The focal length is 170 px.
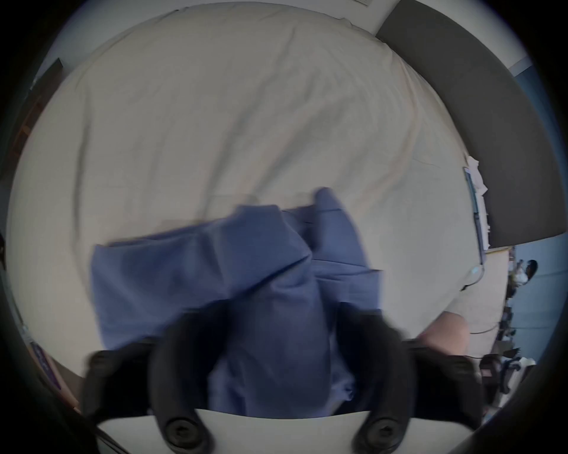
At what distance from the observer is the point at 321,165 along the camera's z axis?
16.5 cm

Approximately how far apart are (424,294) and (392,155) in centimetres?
21.3

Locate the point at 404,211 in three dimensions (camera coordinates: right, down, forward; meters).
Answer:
(0.159, -0.021, 0.187)

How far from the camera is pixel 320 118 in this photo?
17.7 cm

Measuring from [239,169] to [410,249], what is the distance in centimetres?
22.7

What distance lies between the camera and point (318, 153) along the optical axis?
167 mm

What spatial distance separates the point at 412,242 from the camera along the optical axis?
18.4 centimetres

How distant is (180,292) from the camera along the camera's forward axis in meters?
0.118

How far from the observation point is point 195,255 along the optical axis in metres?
0.122

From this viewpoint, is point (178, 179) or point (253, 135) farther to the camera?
point (253, 135)

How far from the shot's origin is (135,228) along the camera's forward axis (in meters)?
0.115

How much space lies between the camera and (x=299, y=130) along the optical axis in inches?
6.59

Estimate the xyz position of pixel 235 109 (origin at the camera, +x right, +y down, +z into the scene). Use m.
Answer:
(-0.055, -0.134, 0.155)

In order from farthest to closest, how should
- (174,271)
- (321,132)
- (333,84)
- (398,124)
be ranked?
1. (398,124)
2. (333,84)
3. (321,132)
4. (174,271)

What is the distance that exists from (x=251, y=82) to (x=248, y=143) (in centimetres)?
11.2

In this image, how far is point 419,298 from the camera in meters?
0.177

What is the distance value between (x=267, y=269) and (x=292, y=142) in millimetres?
129

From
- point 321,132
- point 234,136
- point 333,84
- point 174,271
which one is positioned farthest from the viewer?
point 333,84

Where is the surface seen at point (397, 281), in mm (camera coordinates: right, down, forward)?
(138, 65, 169)

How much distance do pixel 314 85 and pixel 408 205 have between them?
22.2 centimetres

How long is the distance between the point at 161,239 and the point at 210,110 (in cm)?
14.7

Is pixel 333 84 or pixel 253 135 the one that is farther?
pixel 333 84

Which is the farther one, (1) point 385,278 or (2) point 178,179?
(1) point 385,278
